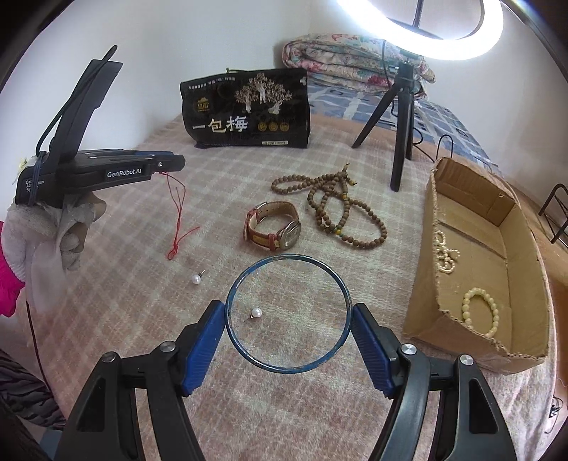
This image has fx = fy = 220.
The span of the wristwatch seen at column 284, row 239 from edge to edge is 57 millimetres.
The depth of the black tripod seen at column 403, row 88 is 223 millimetres.
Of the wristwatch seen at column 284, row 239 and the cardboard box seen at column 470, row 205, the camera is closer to the wristwatch.
